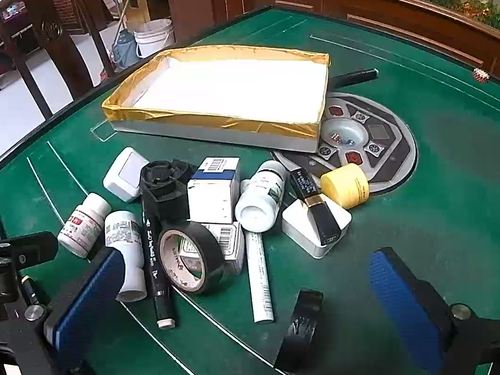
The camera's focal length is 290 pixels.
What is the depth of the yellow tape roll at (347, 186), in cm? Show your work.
Actual size ≈ 3.8 cm
Opposite edges: (337, 168), (353, 206)
Size in the image = √((353 - 337)² + (206 - 168)²) = 41 px
Distance = focal length × actual size / size in the image = 290 × 3.8 / 41 = 26.9 cm
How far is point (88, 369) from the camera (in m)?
0.167
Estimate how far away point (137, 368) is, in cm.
17.7
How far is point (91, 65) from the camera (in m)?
2.375
